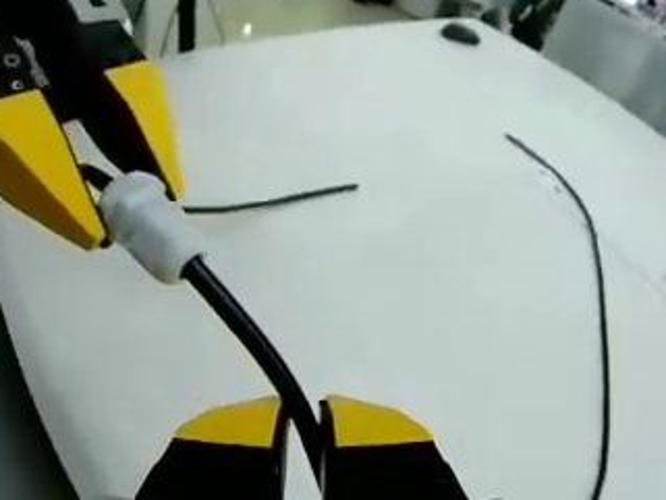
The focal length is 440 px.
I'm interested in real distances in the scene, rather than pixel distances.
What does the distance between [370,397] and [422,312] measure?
9.2 cm

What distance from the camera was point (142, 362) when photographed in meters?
0.28

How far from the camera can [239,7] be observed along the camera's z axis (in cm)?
285.8

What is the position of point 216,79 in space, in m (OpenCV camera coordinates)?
(-0.156, -0.229, 0.550)

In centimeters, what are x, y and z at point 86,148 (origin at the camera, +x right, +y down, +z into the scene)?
(-26.4, -10.3, 40.9)

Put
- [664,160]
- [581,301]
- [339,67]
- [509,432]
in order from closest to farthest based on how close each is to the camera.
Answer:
[509,432], [581,301], [339,67], [664,160]

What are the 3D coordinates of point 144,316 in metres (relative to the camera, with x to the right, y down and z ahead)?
(-0.137, 0.052, 0.302)

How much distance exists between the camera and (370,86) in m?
0.62

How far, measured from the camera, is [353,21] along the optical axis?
9.901 ft

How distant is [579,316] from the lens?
1.285 feet

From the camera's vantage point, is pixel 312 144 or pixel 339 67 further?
pixel 339 67

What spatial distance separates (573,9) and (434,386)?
3.661 ft

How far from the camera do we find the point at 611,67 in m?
0.91

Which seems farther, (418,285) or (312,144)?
(312,144)

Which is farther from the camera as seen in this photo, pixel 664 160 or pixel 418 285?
pixel 664 160

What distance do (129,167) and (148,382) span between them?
0.645ft

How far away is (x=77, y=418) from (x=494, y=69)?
2.928ft

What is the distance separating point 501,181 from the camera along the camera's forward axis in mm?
523

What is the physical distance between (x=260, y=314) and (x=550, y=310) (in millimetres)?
273

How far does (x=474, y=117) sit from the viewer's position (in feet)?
2.07

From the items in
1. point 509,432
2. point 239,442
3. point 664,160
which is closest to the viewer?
point 239,442

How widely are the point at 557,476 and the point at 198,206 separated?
15.17 inches

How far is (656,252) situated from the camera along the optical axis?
49.8 centimetres
